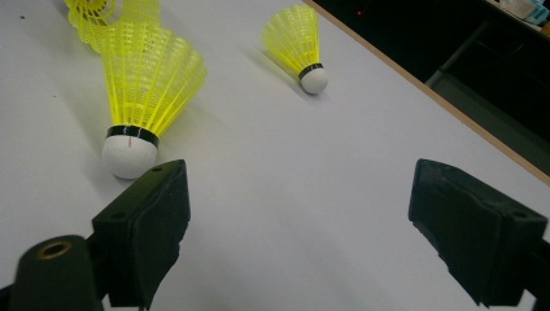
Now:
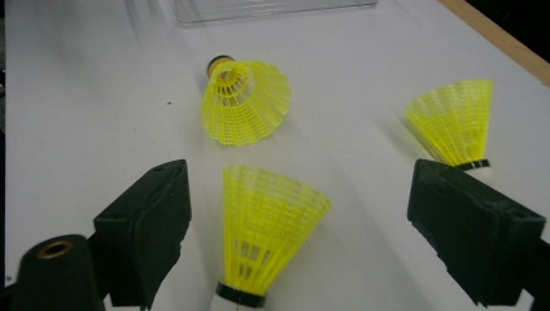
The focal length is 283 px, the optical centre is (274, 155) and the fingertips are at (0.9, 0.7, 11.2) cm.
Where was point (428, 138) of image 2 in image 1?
[281, 55]
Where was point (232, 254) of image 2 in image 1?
[118, 102]
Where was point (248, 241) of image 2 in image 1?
[133, 87]
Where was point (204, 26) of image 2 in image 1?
out of view
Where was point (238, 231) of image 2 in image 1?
[121, 80]
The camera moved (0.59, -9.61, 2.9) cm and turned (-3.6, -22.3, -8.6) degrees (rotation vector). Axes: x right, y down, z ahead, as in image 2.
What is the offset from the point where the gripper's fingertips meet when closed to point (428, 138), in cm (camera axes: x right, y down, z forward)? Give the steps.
In image 1: (281, 55)
Lens distortion: small
Corrected for the turn = (281, 55) rotated by (3.6, 22.3, 8.6) degrees = (419, 34)
Parallax in y = 34 - 138 = -104 px
Pixels from centre = 34 - 155 = -121 px
Depth = (focal length * move down - pixels from centre * move ahead) / parallax = (283 * (-9.61) - (-121) * 2.9) / (-104) = (-2719.63 - (-350.9)) / (-104) = -2368.73 / (-104) = 22.8 cm
Right of the camera = (x - centre x) * depth / focal length = (428 - 274) * 22.8 / 283 = 12.4 cm
Down from the camera = (y - centre y) * depth / focal length = (138 - 155) * 22.8 / 283 = -1.4 cm
From the fingertips = (right, down, depth) - fingertips = (12.4, -1.4, 22.8) - (0.9, 0.7, 11.2) = (11.5, -2.1, 11.6) cm
Between the fingers? no
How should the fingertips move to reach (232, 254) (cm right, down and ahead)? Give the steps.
In image 1: (118, 102)
Lens distortion: small
Corrected for the turn = (118, 102) rotated by (3.6, 22.3, 8.6) degrees = (249, 78)
Parallax in y = 78 - 254 = -176 px
Pixels from centre = 78 - 155 = -77 px
Depth = (focal length * move down - pixels from centre * move ahead) / parallax = (283 * (-9.61) - (-77) * 2.9) / (-176) = (-2719.63 - (-223.3)) / (-176) = -2496.33 / (-176) = 14.2 cm
Right of the camera = (x - centre x) * depth / focal length = (232 - 274) * 14.2 / 283 = -2.1 cm
Down from the camera = (y - centre y) * depth / focal length = (254 - 155) * 14.2 / 283 = 5.0 cm
From the fingertips = (right, down, depth) - fingertips = (-2.1, 5.0, 14.2) - (0.9, 0.7, 11.2) = (-3.0, 4.3, 3.0) cm
Between the fingers? no
